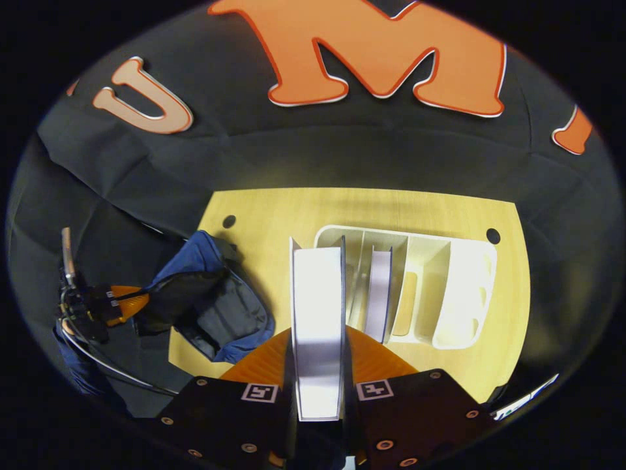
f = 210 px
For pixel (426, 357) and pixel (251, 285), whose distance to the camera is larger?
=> Pixel (251, 285)
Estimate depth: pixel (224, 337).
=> 46.6 cm
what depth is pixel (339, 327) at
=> 11.3 cm
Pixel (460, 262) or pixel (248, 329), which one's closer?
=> Pixel (460, 262)
